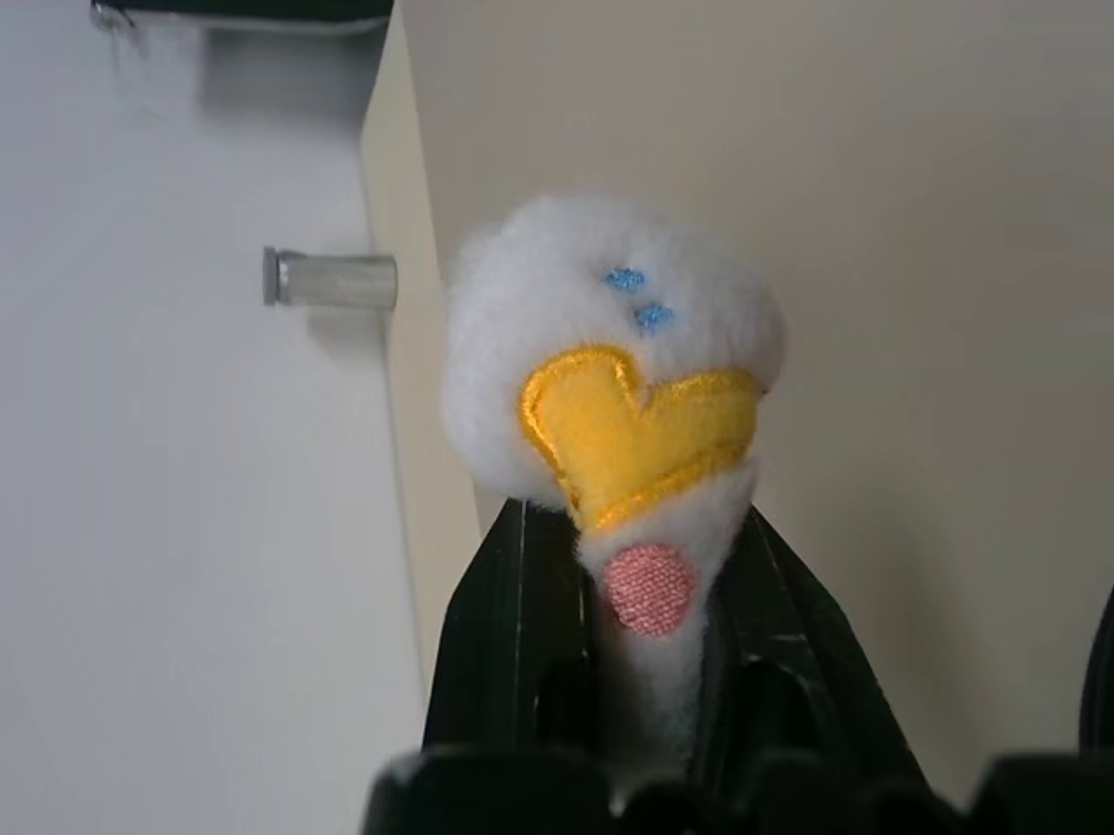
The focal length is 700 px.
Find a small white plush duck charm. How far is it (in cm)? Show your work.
Pixel: (617, 348)
Endpoints: (455, 444), (747, 509)
Apparent size = √((747 − 455)² + (509 − 444)²) = 299 px
Physical size ≈ 3.0 cm
Depth = focal length × physical size / apparent size = 700 × 3.0 / 299 = 7.0 cm
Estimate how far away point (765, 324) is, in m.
0.07
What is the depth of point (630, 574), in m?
0.06
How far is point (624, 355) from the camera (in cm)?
6.7
